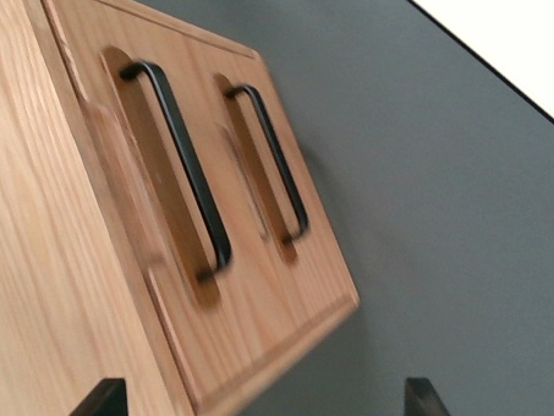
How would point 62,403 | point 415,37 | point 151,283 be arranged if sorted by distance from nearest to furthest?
point 151,283 → point 62,403 → point 415,37

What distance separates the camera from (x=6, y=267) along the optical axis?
1.108 ft

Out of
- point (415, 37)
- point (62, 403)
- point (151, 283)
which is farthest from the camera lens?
point (415, 37)

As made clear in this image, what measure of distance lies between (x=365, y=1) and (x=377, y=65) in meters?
0.07

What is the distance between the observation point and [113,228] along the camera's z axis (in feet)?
0.95

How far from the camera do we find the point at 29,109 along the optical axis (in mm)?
306

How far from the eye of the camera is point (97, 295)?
29.7 cm

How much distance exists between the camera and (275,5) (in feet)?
1.90

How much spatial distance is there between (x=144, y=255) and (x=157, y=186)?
0.167 ft

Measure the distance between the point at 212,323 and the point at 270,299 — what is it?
84mm

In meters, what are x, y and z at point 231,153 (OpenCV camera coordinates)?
(-0.041, -0.049, 0.430)

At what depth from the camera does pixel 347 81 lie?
54.8cm

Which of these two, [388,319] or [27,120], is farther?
[388,319]

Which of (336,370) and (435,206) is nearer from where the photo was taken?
(435,206)

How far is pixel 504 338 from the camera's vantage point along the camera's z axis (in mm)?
493

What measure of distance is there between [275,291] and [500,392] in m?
0.29

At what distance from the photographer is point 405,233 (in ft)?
1.75

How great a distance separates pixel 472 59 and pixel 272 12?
245 mm

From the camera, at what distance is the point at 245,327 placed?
35.7 cm

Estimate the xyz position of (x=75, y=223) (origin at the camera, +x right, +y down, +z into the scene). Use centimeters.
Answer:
(-12.7, 1.0, 29.9)

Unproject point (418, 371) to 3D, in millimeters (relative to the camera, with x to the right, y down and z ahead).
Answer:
(166, 192, 540)

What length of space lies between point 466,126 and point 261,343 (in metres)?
0.31

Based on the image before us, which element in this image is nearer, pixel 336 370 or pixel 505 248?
pixel 505 248
